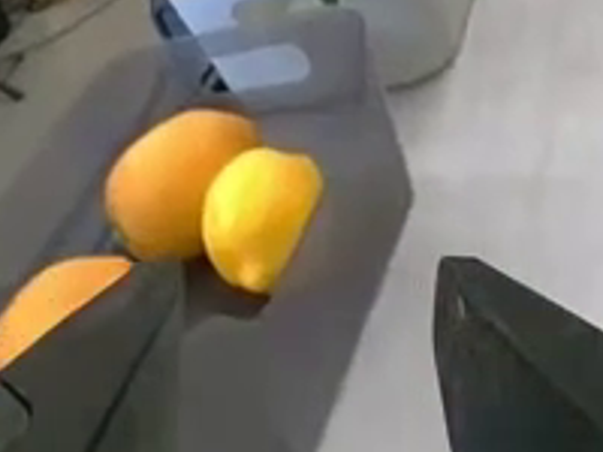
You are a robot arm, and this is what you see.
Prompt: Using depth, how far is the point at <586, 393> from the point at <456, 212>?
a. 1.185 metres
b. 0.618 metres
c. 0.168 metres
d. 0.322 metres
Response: d. 0.322 metres

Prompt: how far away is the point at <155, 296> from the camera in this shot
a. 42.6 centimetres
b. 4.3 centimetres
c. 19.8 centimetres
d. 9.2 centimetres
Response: d. 9.2 centimetres

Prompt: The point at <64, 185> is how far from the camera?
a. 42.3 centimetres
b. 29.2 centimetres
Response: a. 42.3 centimetres

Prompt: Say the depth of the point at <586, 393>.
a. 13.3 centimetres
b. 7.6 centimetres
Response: b. 7.6 centimetres

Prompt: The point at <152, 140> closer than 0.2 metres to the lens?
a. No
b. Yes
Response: a. No

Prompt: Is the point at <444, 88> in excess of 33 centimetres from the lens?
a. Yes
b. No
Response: a. Yes

